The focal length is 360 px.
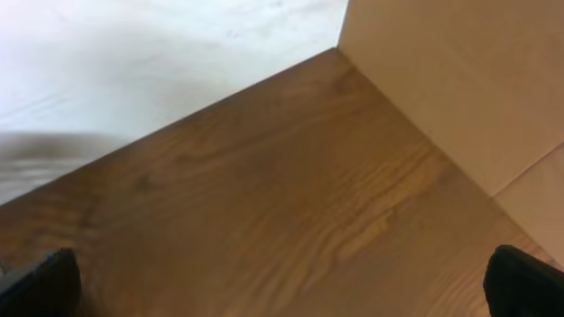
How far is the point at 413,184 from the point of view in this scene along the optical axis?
23.61 inches

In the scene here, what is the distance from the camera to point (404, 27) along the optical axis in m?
0.568

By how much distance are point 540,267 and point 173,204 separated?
537 millimetres

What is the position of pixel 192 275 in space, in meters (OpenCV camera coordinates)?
(-0.126, 0.164, 0.511)

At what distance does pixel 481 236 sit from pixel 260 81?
1.534 feet

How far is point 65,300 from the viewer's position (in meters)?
0.092

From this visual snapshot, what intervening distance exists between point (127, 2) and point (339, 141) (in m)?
0.389

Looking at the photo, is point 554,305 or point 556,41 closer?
point 554,305

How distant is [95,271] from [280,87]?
0.434m

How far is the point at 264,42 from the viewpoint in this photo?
618 millimetres

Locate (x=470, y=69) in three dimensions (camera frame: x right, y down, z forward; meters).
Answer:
(0.271, -0.128, 0.506)

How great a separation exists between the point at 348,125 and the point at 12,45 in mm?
496

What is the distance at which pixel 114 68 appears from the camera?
48.1 cm

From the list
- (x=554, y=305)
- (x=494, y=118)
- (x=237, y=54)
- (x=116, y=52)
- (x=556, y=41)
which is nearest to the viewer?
(x=554, y=305)

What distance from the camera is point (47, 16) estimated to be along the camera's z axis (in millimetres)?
379

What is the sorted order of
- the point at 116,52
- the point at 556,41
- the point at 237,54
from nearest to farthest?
the point at 556,41 < the point at 116,52 < the point at 237,54

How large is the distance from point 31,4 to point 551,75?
1.914ft

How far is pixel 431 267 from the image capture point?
0.531 m

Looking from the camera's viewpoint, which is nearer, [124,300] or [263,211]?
[124,300]

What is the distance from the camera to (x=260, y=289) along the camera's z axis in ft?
1.659

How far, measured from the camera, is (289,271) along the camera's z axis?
20.50 inches

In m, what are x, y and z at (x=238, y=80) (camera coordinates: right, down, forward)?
(-0.079, -0.143, 0.657)

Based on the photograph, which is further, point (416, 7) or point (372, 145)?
point (372, 145)
